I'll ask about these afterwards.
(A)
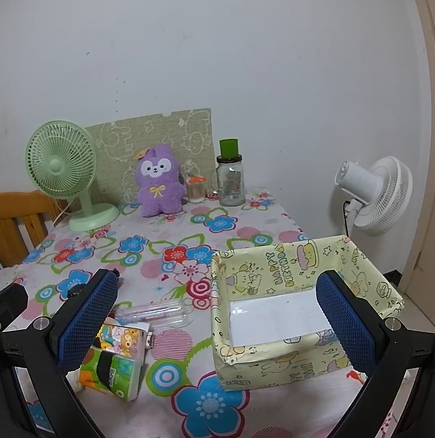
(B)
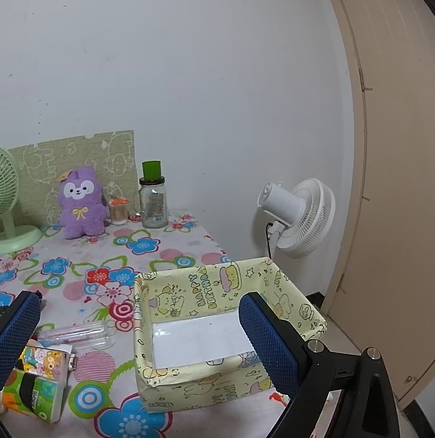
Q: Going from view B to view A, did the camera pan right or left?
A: Left
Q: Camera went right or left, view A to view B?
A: Right
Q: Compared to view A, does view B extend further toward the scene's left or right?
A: Right
